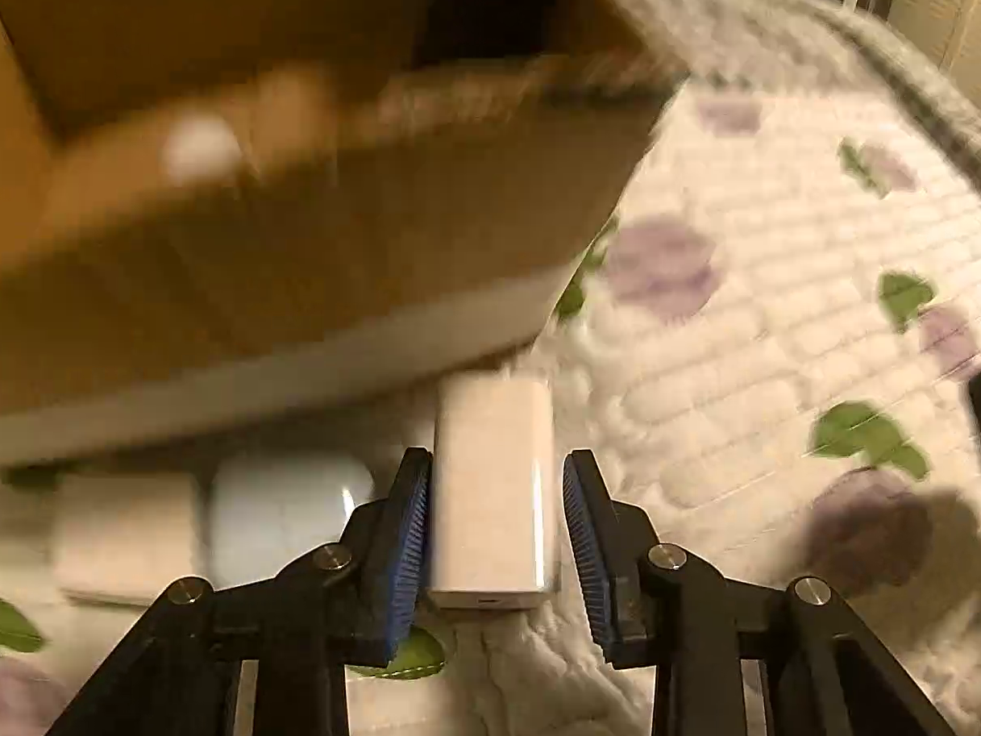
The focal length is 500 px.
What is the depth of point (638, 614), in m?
0.068
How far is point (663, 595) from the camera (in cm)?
7.1
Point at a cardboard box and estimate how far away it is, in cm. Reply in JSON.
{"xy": [212, 207], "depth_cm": 5.2}
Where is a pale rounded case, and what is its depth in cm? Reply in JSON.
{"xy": [284, 506], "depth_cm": 11.6}
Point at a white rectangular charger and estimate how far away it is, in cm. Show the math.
Location: (492, 488)
Edge pixels: (432, 489), (560, 494)
Span in the image = √((560 − 432)² + (494 − 489)²) = 128 px
True span ≈ 2.7 cm
Depth = focal length × true span / span in the image = 500 × 2.7 / 128 = 10.5 cm
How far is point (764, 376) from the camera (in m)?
0.143
